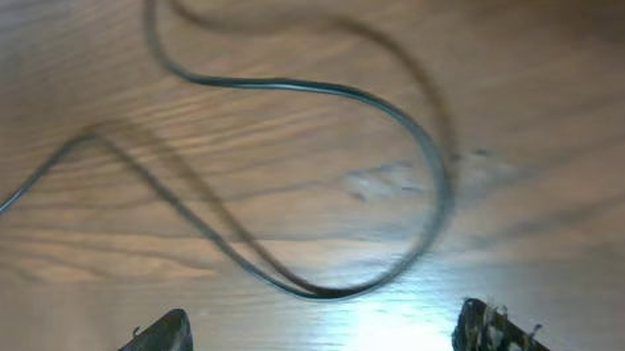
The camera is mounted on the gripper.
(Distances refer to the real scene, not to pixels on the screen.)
What distance separates pixel 611,49 from pixel 382,153? Answer in a sentence.
Answer: I get 0.107 m.
What's the camera-distance offset of pixel 382,153 beyond pixel 545,13? Answer in a sentence.
Answer: It's 0.036 m deeper.
How far would I have to move to get from pixel 73,57 to pixel 253,198 in a straight line? Tell me briefly.
Answer: ~0.172 m
